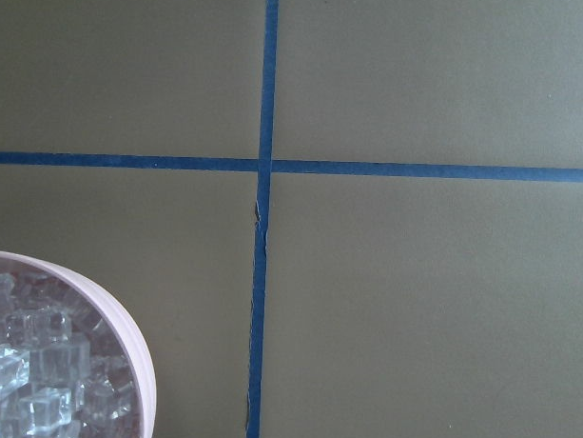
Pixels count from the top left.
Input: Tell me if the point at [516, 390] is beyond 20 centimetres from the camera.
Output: yep
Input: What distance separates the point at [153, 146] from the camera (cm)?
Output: about 36 centimetres
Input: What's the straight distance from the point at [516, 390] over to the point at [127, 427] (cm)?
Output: about 29 centimetres
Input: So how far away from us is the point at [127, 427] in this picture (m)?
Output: about 0.30 metres
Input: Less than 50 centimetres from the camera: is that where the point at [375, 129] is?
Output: yep
